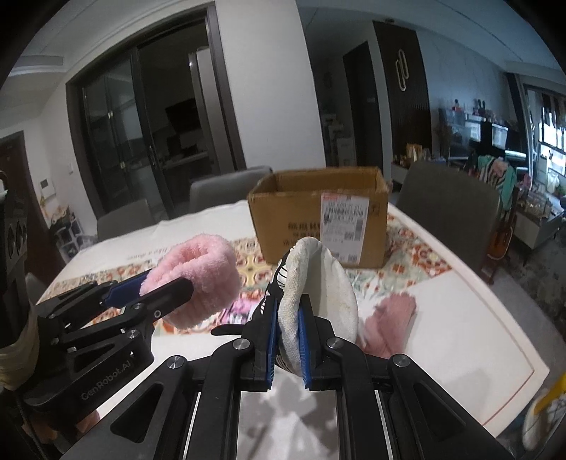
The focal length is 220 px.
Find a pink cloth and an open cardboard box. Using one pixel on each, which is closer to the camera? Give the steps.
Pink cloth: pixel (389, 326), depth ≈ 21.8 cm
Open cardboard box: pixel (318, 216), depth ≈ 34.8 cm
Comparison: 21.8 < 34.8
Closer to the camera: pink cloth
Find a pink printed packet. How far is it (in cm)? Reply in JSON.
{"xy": [241, 308], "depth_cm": 31.7}
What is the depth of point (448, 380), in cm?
17.3
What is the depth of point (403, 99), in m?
1.933
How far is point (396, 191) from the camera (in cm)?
250.9
